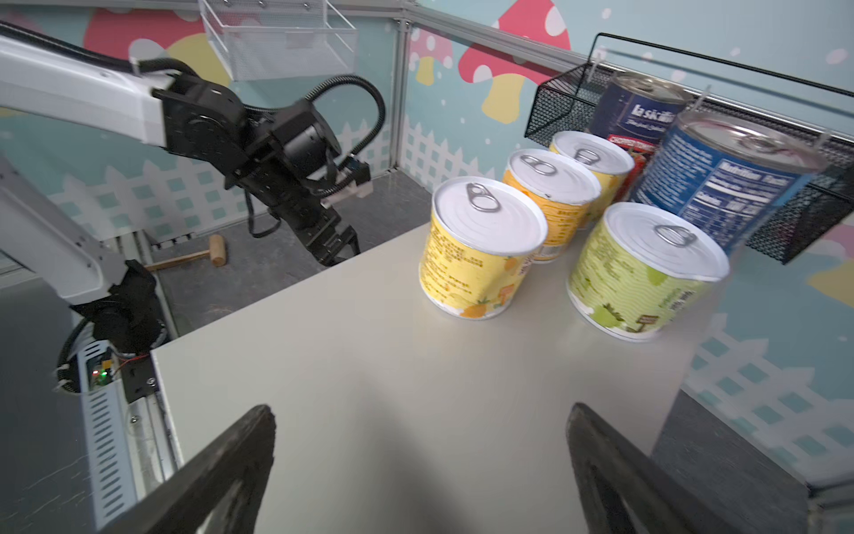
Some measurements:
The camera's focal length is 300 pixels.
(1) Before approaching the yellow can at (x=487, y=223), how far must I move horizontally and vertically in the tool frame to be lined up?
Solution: right 0.044 metres / up 0.020 metres
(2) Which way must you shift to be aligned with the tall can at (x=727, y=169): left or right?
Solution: right
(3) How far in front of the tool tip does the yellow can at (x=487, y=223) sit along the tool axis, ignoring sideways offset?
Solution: 0.113 metres
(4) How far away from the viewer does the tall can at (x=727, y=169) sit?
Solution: 0.191 metres
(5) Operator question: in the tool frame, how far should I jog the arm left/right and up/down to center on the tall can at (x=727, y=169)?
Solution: right 0.200 metres / up 0.047 metres
